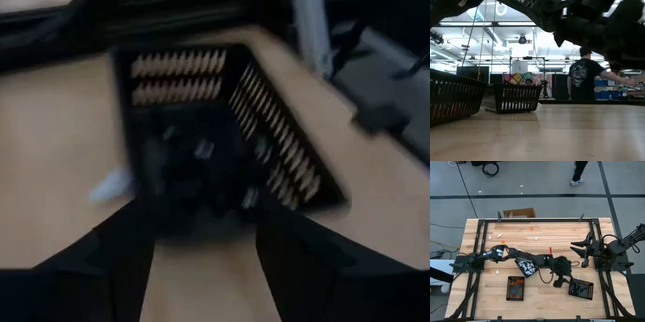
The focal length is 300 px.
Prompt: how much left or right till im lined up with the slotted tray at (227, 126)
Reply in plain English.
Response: 2.5cm right.

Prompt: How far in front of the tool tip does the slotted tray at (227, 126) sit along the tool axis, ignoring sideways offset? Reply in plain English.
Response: 13.9cm ahead.

